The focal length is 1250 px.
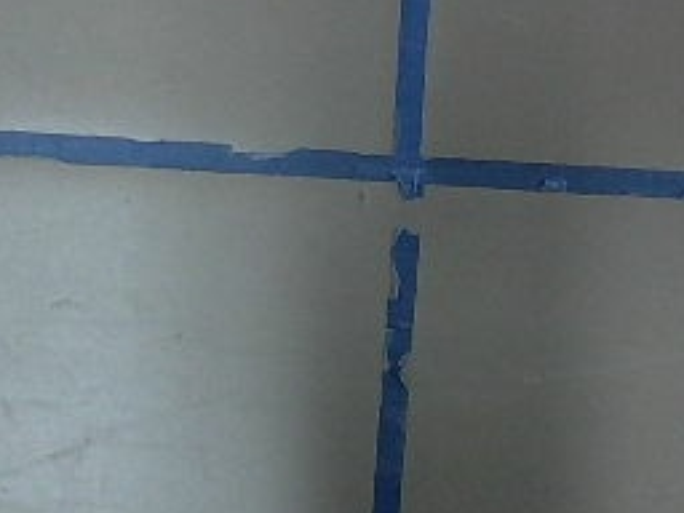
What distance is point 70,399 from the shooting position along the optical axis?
451mm

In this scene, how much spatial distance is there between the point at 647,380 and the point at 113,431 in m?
0.195

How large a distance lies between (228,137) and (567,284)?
5.21 inches

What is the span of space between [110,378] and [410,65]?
0.154 m

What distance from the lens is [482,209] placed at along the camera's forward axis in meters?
0.445

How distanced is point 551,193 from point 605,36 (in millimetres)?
58

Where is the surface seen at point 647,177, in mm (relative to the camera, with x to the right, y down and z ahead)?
(109, -28, 446)

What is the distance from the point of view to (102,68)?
1.409 ft

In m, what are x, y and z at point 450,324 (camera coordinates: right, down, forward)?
(0.039, 0.024, 0.452)

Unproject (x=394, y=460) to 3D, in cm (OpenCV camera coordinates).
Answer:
(1.9, 7.5, 46.1)

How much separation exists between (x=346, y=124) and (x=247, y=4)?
0.054 m

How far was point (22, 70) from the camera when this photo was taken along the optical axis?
16.86 inches

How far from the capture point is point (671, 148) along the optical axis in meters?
0.444

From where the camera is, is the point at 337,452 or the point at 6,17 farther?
the point at 337,452

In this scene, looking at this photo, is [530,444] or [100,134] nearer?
[100,134]

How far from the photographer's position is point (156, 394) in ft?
1.482

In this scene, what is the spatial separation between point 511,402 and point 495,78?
118mm

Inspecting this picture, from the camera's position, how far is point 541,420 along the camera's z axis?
0.460 meters

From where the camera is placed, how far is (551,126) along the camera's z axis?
0.440 meters

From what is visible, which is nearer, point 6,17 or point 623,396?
point 6,17

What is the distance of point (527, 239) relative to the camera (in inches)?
17.62
